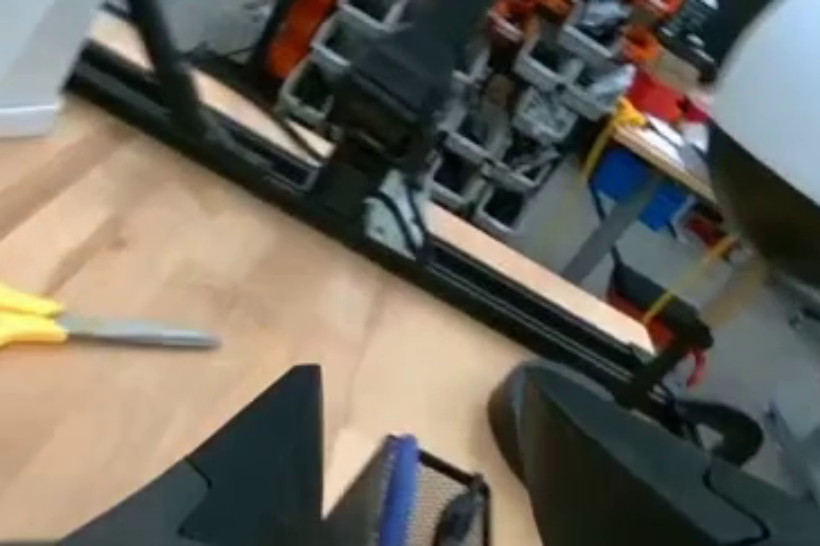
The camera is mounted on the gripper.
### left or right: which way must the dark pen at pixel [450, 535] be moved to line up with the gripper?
left

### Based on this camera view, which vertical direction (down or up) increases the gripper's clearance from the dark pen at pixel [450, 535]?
up

